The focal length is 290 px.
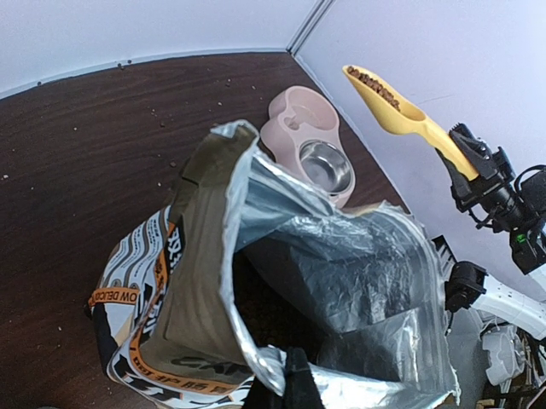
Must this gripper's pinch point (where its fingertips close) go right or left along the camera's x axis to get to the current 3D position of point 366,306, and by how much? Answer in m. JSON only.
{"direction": "right", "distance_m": 0.057}

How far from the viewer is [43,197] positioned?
31.0 cm

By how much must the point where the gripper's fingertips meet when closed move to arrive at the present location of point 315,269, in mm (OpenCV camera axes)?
(24, -12, 110)

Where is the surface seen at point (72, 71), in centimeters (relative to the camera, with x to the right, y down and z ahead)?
(-40.1, -27.4, 40.6)

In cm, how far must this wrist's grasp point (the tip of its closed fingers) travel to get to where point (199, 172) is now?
8.0

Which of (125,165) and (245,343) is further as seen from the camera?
(125,165)

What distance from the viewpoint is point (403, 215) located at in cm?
16.2

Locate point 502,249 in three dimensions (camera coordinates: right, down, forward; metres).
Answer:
(0.570, 0.093, 0.584)

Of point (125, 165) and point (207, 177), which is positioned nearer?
point (207, 177)

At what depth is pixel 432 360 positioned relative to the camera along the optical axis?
0.14 metres

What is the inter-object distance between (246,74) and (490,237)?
728 millimetres

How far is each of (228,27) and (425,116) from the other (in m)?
0.52

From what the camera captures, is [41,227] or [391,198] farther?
[391,198]

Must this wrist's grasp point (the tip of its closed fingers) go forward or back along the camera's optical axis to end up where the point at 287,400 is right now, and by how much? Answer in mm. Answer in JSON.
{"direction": "back", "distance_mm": 31}

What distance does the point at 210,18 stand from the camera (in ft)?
1.72

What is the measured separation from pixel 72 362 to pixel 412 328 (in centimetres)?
36.1

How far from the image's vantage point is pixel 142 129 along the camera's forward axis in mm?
432

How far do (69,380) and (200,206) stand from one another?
12.97 inches

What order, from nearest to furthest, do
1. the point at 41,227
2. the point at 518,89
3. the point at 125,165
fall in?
the point at 41,227 → the point at 125,165 → the point at 518,89

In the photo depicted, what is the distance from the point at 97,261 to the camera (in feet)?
1.05

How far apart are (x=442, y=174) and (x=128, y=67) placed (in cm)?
75.8

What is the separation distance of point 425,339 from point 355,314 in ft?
0.17

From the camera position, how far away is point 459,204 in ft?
1.18

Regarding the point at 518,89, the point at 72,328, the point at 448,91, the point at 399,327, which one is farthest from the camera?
the point at 448,91

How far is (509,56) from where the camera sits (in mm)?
413

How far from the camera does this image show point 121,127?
1.360 ft

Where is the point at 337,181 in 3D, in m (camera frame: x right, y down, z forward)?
(0.112, -0.063, 0.554)
